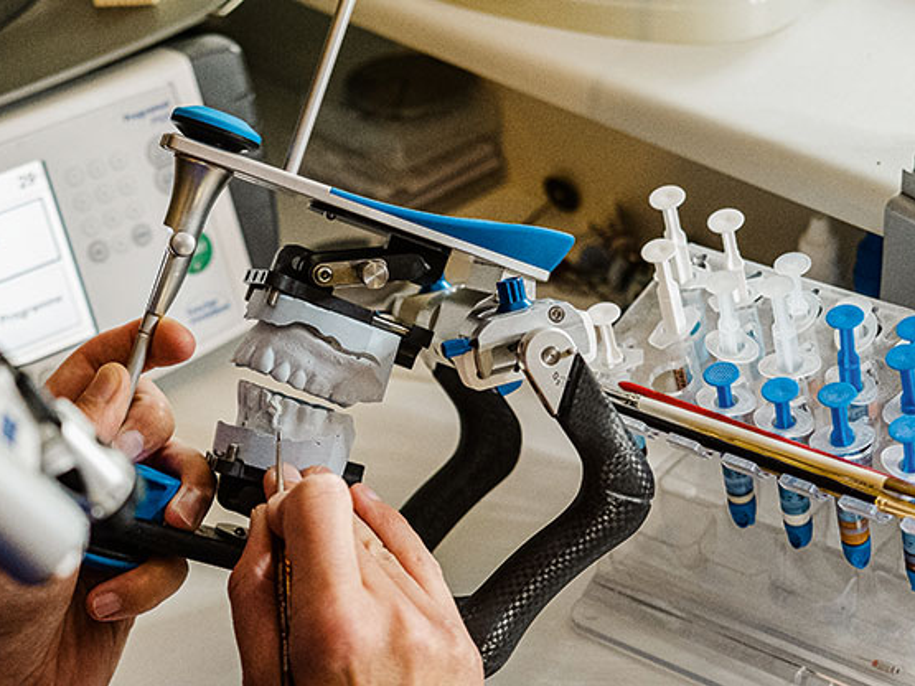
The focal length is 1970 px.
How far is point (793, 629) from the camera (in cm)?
89.9
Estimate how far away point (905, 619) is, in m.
0.88
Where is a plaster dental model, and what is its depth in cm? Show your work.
Position in the image: (292, 427)
Edges: (216, 424), (351, 442)
Size in the image = sqrt((351 - 216)^2 + (442 - 424)^2) = 136 px
Physical size ≈ 5.9 cm
Depth = focal length * physical size / size in the image = 1970 * 5.9 / 136 = 85.5 cm
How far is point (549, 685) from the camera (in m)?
0.91
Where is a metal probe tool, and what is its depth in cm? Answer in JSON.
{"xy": [284, 619], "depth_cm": 78.0}
